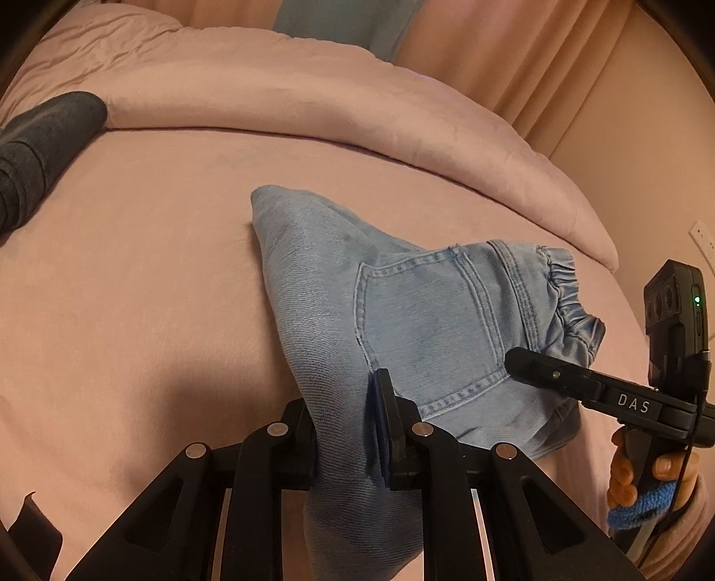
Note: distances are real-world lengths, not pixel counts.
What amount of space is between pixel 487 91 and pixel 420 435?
3.731ft

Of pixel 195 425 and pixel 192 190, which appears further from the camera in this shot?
pixel 192 190

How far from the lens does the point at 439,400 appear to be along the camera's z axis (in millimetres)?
139

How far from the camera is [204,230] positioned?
157mm

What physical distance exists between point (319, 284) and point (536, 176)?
1.470ft

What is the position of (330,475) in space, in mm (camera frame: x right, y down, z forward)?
(-9, 58, 80)

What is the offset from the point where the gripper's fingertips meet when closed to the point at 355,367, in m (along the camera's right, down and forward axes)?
(0.000, -0.009, -0.022)

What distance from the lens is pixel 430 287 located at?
161 mm

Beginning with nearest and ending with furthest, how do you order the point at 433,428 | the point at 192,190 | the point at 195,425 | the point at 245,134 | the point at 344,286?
the point at 433,428
the point at 195,425
the point at 344,286
the point at 192,190
the point at 245,134

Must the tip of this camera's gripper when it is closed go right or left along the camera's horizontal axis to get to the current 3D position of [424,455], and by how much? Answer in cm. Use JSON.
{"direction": "right", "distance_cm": 1.9}

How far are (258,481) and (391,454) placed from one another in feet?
0.120

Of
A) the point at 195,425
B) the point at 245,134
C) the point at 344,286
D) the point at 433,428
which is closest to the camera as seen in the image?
the point at 433,428

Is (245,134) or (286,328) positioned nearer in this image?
(286,328)

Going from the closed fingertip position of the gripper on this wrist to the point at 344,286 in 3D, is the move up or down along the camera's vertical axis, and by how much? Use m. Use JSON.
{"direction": "up", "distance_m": 0.042}

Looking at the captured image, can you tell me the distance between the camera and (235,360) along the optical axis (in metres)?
0.122

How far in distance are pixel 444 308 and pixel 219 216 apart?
159 millimetres

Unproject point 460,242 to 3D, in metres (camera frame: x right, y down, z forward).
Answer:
(0.103, -0.058, 0.255)

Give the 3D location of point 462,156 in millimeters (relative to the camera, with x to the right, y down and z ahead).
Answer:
(143, -197, 316)

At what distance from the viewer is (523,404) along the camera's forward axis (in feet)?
0.498

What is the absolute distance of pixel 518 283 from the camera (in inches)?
6.71

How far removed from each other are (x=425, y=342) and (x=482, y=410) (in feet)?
0.187

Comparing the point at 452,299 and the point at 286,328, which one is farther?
the point at 452,299

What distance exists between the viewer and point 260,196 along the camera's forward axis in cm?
15.9

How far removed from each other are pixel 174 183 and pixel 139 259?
0.082 meters

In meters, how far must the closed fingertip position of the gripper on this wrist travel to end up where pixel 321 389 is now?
0.038

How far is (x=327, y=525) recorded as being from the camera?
0.075 metres

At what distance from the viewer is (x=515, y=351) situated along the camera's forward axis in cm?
16.0
